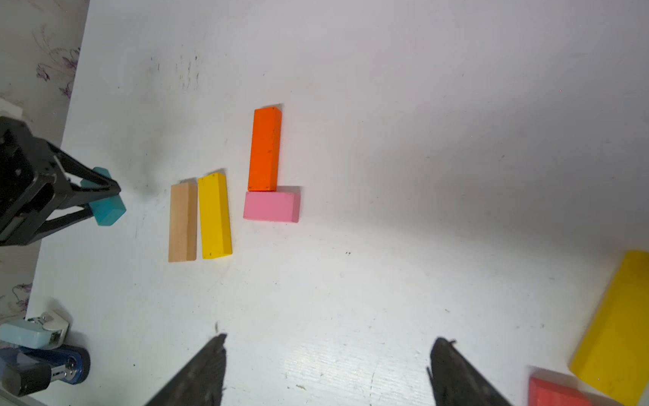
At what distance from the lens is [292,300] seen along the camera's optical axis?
24.9 centimetres

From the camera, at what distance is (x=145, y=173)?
0.335m

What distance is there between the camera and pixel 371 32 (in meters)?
0.267

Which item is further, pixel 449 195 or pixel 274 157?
pixel 274 157

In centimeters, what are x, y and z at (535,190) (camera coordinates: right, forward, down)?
(16.6, 20.4, -0.9)

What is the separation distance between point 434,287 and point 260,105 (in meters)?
0.253

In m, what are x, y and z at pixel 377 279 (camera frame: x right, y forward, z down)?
(0.047, 0.229, 0.064)

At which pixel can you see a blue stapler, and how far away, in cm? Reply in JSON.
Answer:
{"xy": [43, 365], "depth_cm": 29.8}

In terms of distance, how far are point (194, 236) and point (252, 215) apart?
9.0 centimetres

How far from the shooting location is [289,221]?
252 mm

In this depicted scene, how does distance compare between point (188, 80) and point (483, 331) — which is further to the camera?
point (188, 80)

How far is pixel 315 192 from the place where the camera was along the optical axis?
0.258 metres

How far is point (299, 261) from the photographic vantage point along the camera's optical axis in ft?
0.828

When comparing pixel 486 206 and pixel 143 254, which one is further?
pixel 143 254

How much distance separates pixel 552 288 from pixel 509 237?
43 mm

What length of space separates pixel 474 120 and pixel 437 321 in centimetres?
16.2

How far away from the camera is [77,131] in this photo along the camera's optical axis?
0.408 meters

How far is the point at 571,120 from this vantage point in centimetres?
20.4
